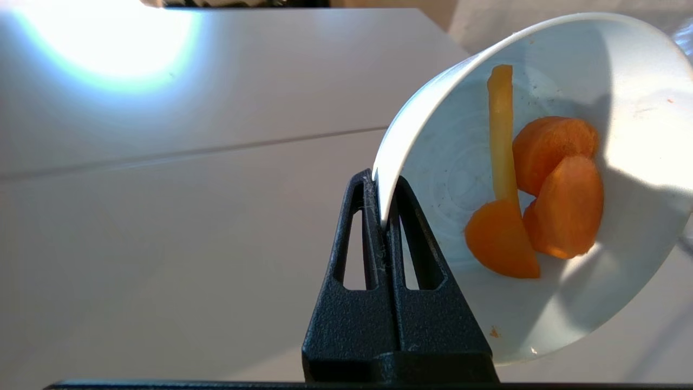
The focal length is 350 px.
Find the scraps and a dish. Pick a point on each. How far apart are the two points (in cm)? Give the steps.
Scraps: pixel (546, 212), depth ≈ 16.7 cm
Dish: pixel (623, 135), depth ≈ 16.2 cm
Difference across the image ≈ 5.0 cm
Depth difference = 16.7 − 16.2 = 0.5 cm
Total distance = √(difference across the image² + depth difference²) = √(5.0² + 0.5²) = 5.0 cm
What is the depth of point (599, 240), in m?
0.177
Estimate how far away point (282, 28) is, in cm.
57.4
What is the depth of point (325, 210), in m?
0.338
